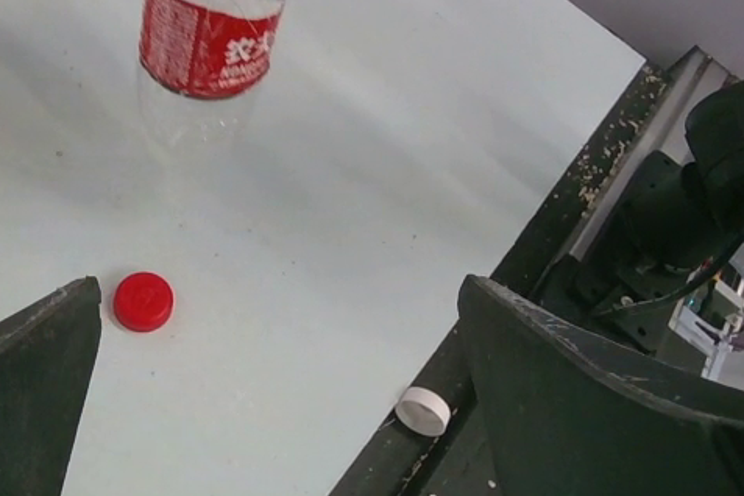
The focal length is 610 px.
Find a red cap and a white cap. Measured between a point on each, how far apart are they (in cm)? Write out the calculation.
Red cap: pixel (145, 297), depth ≈ 32.8 cm
White cap: pixel (426, 414), depth ≈ 34.1 cm
Gap across the image ≈ 16.9 cm
Depth gap = 34.1 - 32.8 = 1.3 cm
Straight-line distance = sqrt(gap across the image^2 + depth gap^2) = sqrt(16.9^2 + 1.3^2) = 16.9 cm
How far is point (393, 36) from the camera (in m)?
0.518
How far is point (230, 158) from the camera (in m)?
0.403
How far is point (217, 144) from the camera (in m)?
0.406
